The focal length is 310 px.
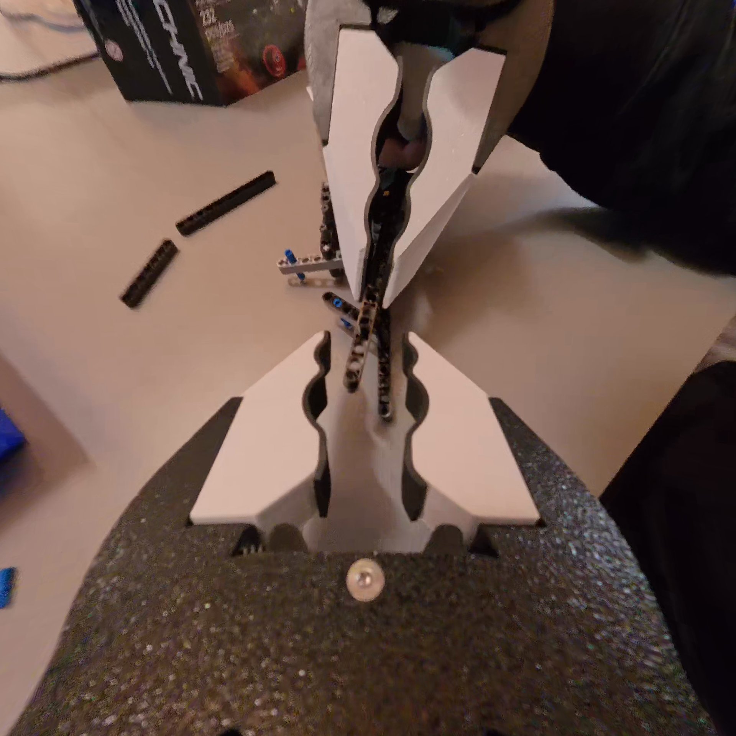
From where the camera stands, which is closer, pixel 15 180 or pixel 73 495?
pixel 73 495

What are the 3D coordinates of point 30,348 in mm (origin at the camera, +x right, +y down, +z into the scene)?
(-204, -12, 186)

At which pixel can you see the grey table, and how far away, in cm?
(99, 358), 18.6 cm

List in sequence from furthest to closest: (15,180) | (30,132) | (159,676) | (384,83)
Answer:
1. (30,132)
2. (15,180)
3. (384,83)
4. (159,676)

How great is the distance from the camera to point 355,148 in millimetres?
125

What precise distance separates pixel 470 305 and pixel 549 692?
0.654ft

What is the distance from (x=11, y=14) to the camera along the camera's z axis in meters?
0.32

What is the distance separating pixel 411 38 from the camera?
5.09 inches

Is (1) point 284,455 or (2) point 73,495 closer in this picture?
(1) point 284,455

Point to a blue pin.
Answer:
(290, 256)

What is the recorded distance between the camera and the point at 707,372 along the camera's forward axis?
20.3cm

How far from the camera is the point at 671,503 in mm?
164

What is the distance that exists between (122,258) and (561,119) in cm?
30.5

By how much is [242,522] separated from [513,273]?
233mm

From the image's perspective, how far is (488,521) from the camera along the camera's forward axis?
6.3 cm

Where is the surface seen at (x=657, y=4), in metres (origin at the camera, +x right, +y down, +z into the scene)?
(0.145, -0.181, 0.154)

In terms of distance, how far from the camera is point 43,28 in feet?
1.06

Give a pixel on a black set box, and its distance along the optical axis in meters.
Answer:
(191, 48), 0.251 meters

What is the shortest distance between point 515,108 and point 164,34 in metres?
0.30

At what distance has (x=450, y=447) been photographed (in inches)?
3.09
